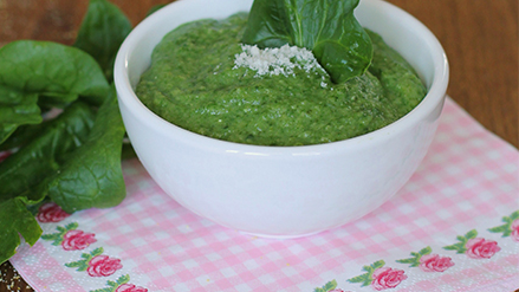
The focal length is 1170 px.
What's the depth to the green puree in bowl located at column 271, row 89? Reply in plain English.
The z-distance from the camera to the green puree in bowl located at column 271, row 89 is 0.405 meters.

